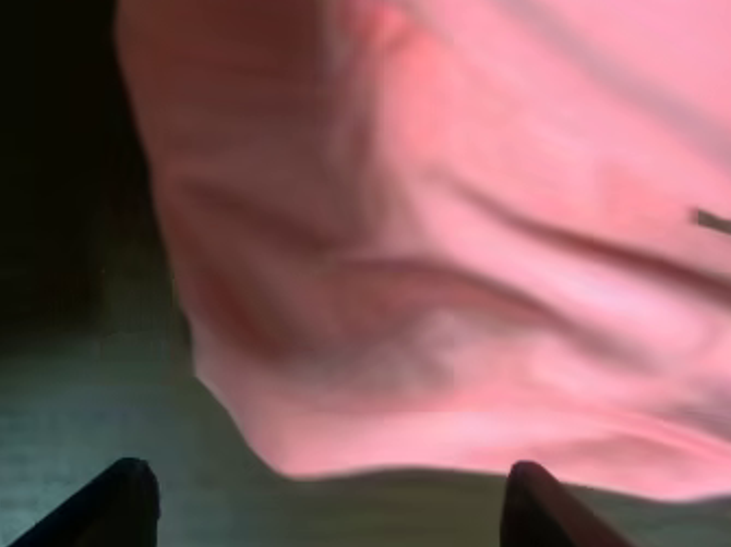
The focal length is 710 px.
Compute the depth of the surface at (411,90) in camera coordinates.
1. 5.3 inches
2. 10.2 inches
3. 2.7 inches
1
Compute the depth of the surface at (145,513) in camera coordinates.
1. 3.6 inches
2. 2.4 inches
1
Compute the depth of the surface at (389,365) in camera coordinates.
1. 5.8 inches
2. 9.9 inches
1
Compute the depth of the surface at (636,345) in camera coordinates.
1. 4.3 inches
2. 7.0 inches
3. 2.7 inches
2
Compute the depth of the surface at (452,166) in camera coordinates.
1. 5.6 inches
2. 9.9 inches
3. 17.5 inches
1
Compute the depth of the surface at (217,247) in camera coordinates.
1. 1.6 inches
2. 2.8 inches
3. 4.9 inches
3
